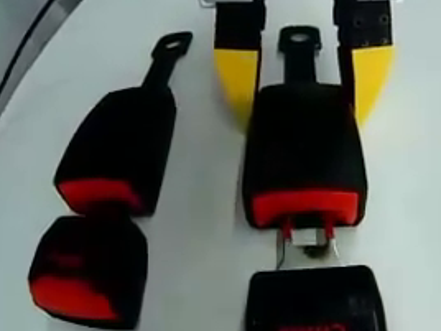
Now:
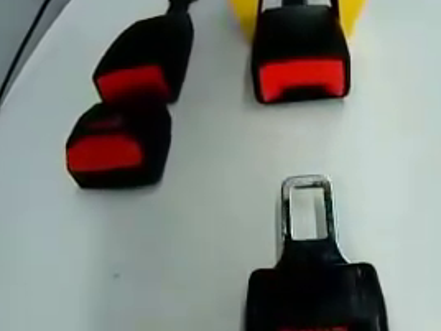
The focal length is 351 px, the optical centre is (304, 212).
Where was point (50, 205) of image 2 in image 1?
[23, 322]
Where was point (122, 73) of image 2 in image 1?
[85, 183]
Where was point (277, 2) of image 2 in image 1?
[278, 71]
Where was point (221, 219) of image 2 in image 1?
out of view
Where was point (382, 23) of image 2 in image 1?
[405, 101]
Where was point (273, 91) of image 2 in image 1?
[269, 219]
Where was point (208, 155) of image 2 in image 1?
[190, 296]
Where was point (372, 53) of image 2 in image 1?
[393, 148]
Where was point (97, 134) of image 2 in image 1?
[59, 273]
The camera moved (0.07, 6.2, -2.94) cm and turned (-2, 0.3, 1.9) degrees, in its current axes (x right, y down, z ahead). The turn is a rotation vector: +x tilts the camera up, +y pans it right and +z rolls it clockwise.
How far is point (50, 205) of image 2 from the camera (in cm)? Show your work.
Match in image 1: (23, 322)
Lens distortion: too large to triangulate
Depth by eye: about 16.2 cm
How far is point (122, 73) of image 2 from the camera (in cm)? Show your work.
Match in image 1: (85, 183)
Lens distortion: too large to triangulate
Depth by eye: about 16.4 cm
